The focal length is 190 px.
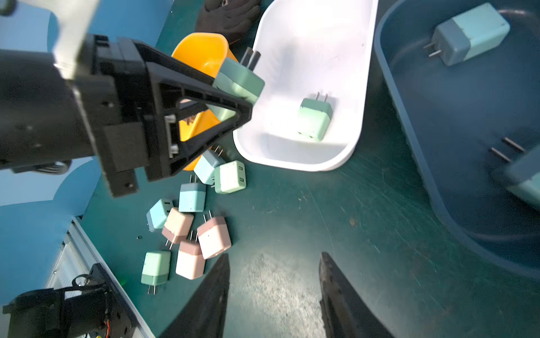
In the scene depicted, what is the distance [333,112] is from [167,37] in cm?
56.7

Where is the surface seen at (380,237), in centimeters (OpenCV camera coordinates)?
(12.4, 8.0, 21.1)

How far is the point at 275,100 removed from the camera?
319 mm

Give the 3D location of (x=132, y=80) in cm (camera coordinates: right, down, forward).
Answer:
(-7.4, -4.0, 10.2)

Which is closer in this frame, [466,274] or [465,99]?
[466,274]

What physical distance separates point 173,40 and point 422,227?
677 millimetres

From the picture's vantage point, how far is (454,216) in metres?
0.186

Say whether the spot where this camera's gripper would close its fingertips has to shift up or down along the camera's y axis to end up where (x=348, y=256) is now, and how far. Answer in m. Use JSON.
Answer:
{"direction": "down", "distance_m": 0.052}

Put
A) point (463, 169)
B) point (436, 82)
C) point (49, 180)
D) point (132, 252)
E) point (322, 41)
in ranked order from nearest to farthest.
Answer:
point (463, 169) < point (436, 82) < point (322, 41) < point (132, 252) < point (49, 180)

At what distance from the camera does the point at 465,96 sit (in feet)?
0.680

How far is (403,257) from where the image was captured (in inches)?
7.80

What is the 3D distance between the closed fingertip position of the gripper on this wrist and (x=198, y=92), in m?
0.108

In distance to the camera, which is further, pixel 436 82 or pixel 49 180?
pixel 49 180

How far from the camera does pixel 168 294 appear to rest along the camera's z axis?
328mm

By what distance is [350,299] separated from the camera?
0.069 metres

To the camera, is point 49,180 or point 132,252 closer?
point 132,252

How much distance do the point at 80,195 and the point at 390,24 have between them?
792mm

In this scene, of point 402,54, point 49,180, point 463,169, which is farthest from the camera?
point 49,180

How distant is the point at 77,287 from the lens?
14.42 inches

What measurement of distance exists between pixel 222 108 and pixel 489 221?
0.260m

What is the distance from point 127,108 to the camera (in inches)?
4.21

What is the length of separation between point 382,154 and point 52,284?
0.844m

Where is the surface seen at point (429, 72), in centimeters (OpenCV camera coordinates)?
(19.3, -9.9, 22.8)

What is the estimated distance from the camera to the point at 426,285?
18.5 cm

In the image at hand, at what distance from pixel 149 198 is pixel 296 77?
15.14 inches

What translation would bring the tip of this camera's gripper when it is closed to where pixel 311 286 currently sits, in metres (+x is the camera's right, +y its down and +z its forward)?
(0.047, 0.091, 0.136)

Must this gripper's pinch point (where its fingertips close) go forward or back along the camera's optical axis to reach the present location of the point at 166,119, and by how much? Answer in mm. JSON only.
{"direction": "forward", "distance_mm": 18}
